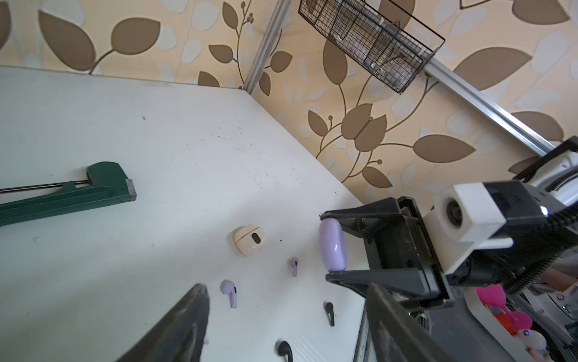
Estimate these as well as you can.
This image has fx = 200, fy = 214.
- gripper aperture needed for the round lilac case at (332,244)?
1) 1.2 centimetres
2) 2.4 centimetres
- 2
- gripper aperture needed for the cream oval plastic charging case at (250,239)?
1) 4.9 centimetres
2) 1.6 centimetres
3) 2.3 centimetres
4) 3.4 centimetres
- 1
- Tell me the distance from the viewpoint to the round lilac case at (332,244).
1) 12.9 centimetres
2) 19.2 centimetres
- 2
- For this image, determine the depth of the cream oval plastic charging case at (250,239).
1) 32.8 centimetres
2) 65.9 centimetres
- 1
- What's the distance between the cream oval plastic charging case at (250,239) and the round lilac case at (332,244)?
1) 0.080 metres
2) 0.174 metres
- 2
